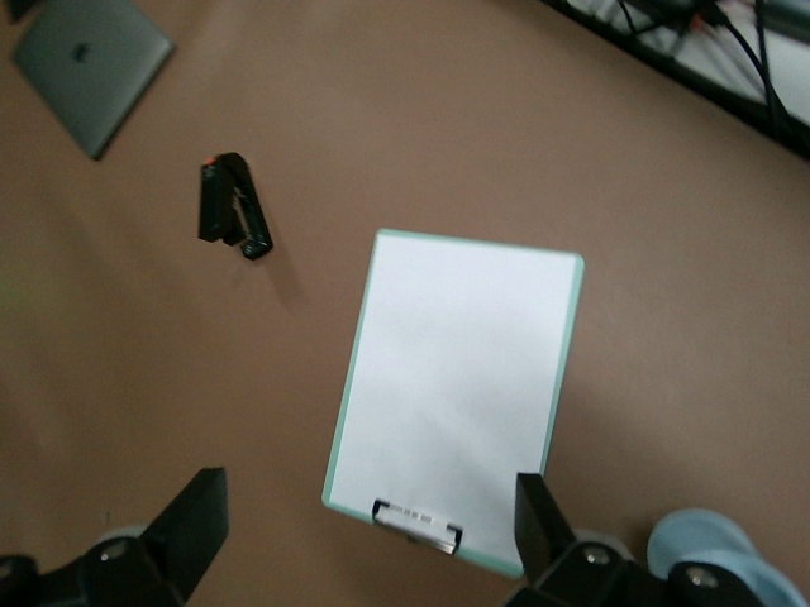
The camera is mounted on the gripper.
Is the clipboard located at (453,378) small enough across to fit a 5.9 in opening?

no

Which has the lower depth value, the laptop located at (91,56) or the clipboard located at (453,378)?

clipboard

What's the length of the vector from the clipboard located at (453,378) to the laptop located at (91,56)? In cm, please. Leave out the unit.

75.1

